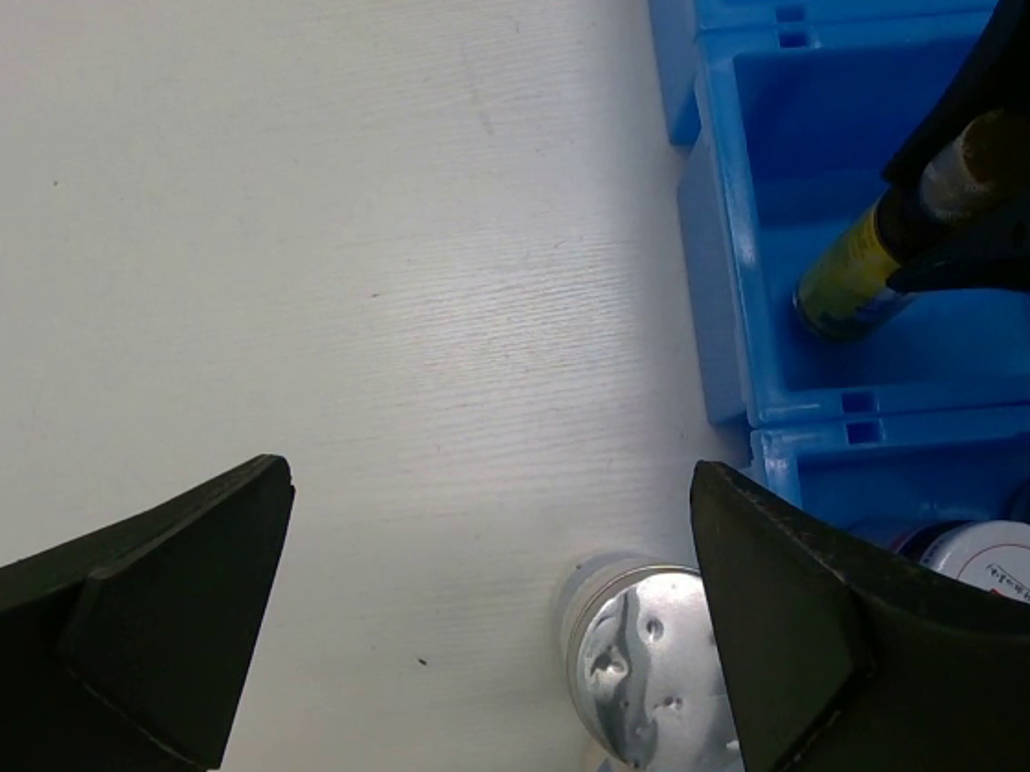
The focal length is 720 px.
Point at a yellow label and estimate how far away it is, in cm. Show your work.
Position in the image: (846, 300)
Endpoints: (827, 251), (889, 317)
Size in the image = sqrt((889 - 827)^2 + (317 - 251)^2) = 91 px
Actual size ≈ 3.8 cm
Distance = focal length * actual size / size in the image = 720 * 3.8 / 91 = 30.1 cm
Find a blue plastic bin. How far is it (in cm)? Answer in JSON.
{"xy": [806, 116], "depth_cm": 31.6}
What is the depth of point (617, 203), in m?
0.38
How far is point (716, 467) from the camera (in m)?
0.14
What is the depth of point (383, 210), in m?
0.38
